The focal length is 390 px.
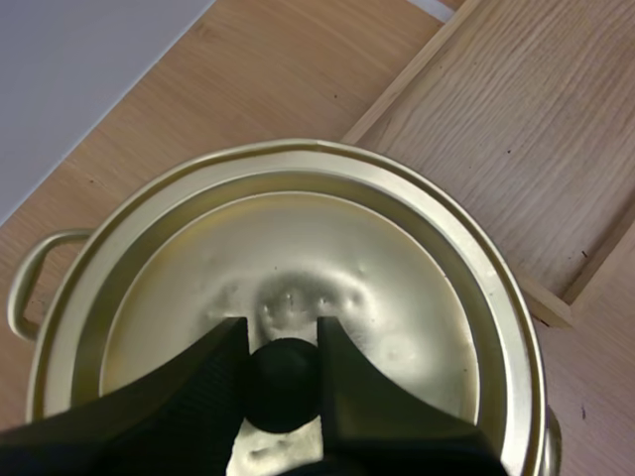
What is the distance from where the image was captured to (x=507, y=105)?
9.32 inches

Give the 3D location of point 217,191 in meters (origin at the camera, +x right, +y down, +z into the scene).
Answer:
(-0.039, -0.017, 0.142)

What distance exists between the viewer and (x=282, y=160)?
14.0 centimetres

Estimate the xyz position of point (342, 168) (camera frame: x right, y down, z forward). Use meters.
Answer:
(0.007, -0.025, 0.140)

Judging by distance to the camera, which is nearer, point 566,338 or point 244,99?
point 566,338

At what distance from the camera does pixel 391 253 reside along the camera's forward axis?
143 mm

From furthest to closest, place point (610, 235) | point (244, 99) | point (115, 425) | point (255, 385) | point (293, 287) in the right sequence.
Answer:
point (244, 99), point (610, 235), point (293, 287), point (255, 385), point (115, 425)

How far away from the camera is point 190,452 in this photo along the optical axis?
0.083 metres

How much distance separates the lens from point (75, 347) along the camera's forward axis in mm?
130

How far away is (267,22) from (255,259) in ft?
0.666

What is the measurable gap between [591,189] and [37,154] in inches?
13.93

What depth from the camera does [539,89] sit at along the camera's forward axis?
0.779 ft

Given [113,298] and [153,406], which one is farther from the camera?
[113,298]

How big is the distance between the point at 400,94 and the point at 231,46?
12.6cm

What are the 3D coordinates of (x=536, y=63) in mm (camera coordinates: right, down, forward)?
(134, -109, 241)

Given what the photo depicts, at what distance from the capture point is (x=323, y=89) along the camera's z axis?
25.6 centimetres

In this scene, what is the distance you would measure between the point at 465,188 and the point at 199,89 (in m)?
0.187

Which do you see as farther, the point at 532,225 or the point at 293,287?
the point at 532,225

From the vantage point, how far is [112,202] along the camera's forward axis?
9.85 inches

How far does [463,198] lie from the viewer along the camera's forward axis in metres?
0.228

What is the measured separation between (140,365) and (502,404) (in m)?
0.128

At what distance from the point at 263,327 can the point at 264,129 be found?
0.154m

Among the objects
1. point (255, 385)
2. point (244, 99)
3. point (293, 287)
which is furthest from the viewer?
point (244, 99)
